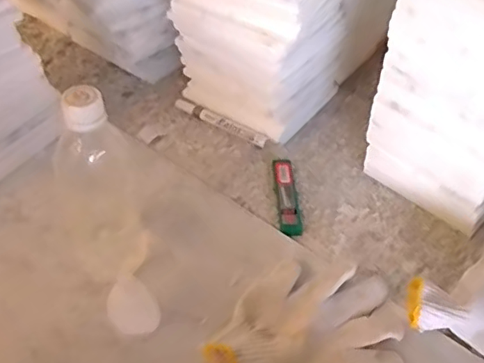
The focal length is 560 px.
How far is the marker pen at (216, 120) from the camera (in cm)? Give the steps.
Opposite edges: (175, 100), (265, 143)
True size across the view ~ 13.2 cm
Apparent size = sqrt((265 - 175)**2 + (143 - 100)**2) = 100 px
Depth = focal length * true size / apparent size = 560 * 13.2 / 100 = 73.9 cm
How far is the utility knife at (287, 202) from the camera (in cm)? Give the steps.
Opposite edges: (282, 159), (292, 237)
True size across the view ~ 9.3 cm
Apparent size = sqrt((292 - 282)**2 + (237 - 159)**2) = 79 px
Depth = focal length * true size / apparent size = 560 * 9.3 / 79 = 65.9 cm
